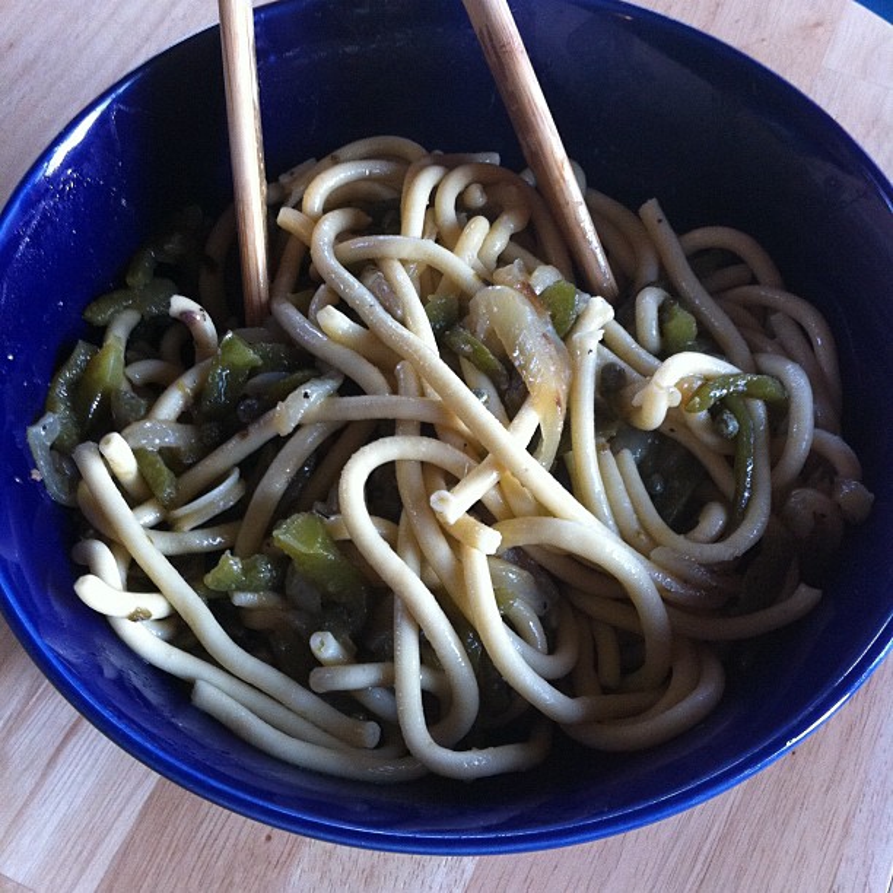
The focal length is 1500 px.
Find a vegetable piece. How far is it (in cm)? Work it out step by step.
Position in the image: (324, 568)
Endpoints: (289, 517), (362, 626)
Size in pixels = √((362 − 289)² + (626 − 517)²) = 131 px
Physical size ≈ 2.5 cm
Depth = focal length × physical size ÷ size in pixels = 1500 × 2.5 ÷ 131 = 28.6 cm
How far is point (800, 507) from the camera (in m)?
0.29
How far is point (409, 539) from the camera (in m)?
0.29
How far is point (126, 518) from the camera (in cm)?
28.9
